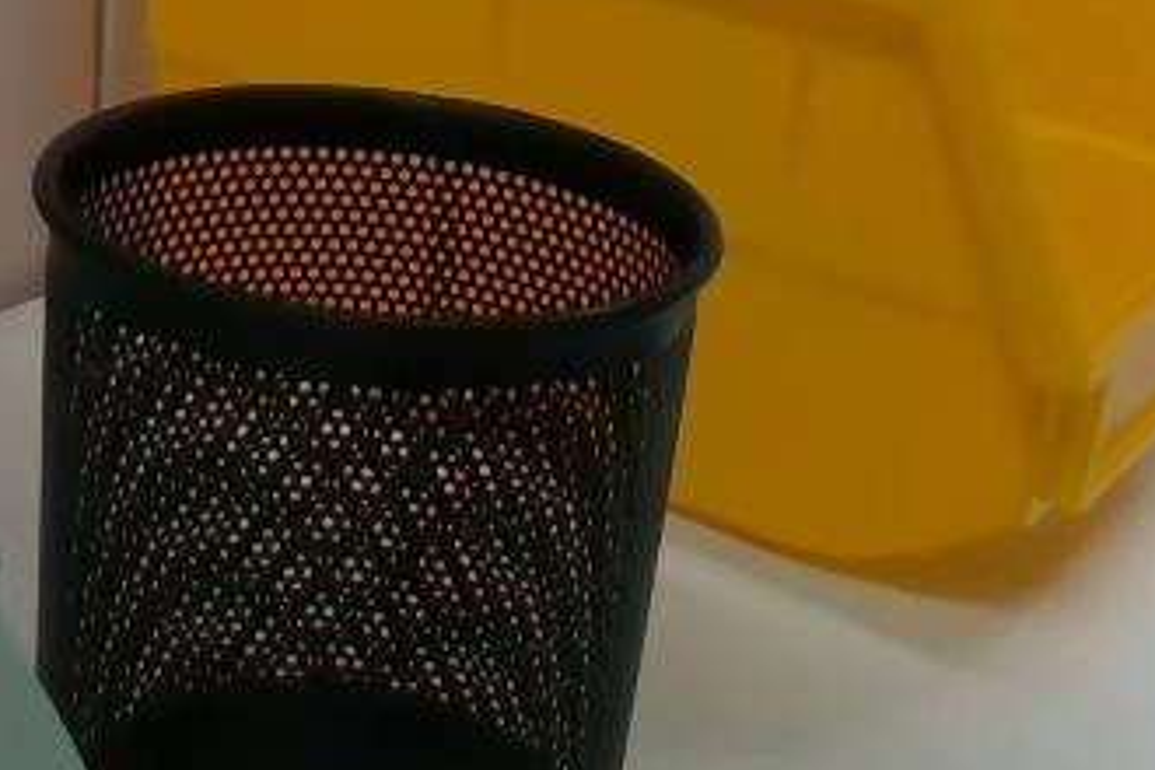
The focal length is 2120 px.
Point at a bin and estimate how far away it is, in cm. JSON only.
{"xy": [810, 169], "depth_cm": 36.1}
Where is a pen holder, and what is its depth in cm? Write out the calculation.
Pixel: (358, 589)
Endpoints: (40, 582), (652, 582)
Size in pixels = 652 - 40 = 612 px
Actual size ≈ 7.6 cm
Depth = focal length * actual size / size in pixels = 2120 * 7.6 / 612 = 26.3 cm
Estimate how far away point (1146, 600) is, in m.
0.401
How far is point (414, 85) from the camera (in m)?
0.405
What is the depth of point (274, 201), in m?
0.292
